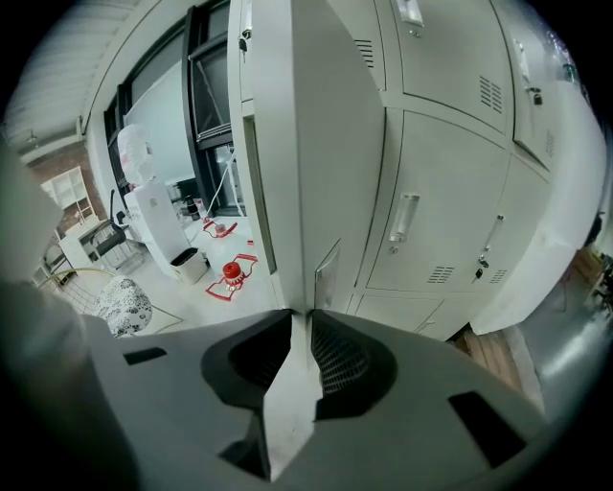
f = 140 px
1. how far away is pixel column 179, row 262 from the camera in this shot
1. 1.00 meters
2. 1.97 meters
1
2. Depth to pixel column 215, row 199, please.
1. 3.46 meters
2. 2.09 meters
3. 5.73 meters
4. 1.27 meters
4
3. Could you estimate how far pixel column 422, row 302 is from the camera?
1. 0.13 meters
2. 0.21 meters
3. 0.36 meters
4. 0.62 meters
3
